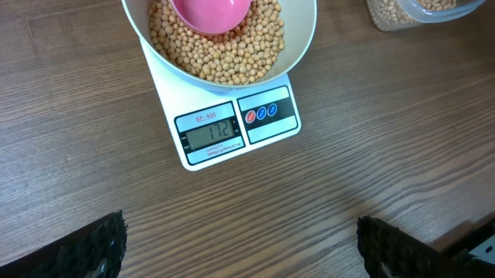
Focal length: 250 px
Would a 400 mm advance of the TCP along its approach vector fall short of the white bowl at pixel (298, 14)? Yes or no?
Answer: No
Is the gap between the fingertips and the display smaller than 430 mm? Yes or no?
Answer: Yes
How far in front of the end effector tip, along its axis, is the pink scoop? Answer in a sentence.
Answer: For the fingertips to be even with the pink scoop, the arm must advance 227 mm.
